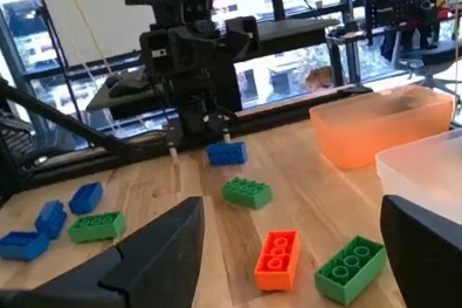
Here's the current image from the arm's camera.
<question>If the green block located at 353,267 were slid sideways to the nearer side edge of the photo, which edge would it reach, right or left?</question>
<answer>right</answer>
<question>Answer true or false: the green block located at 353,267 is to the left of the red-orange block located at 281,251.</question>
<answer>false</answer>
